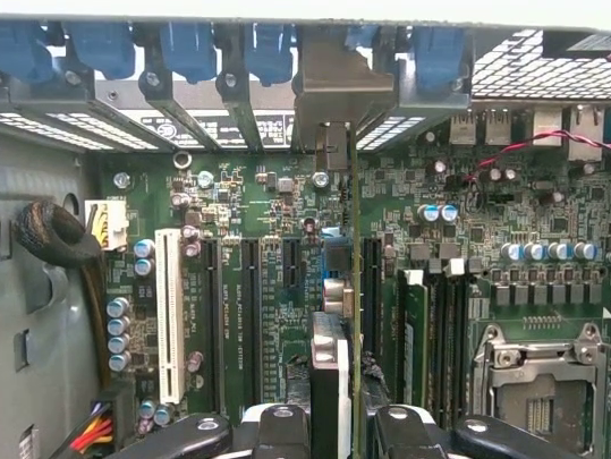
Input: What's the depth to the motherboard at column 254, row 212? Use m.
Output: It's 0.230 m away.
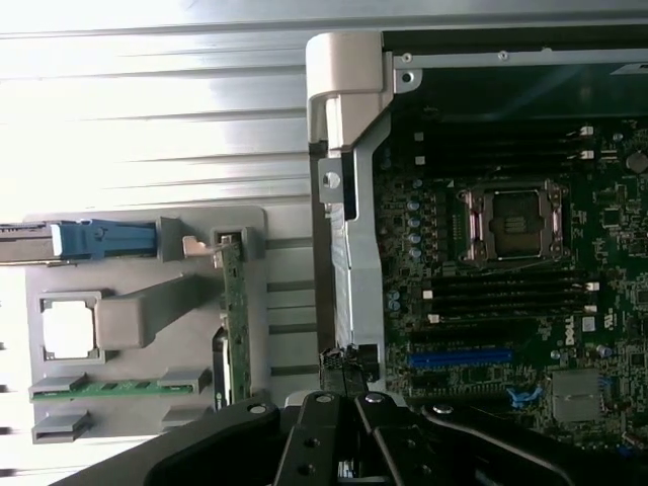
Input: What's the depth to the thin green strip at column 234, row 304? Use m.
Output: It's 0.300 m away.
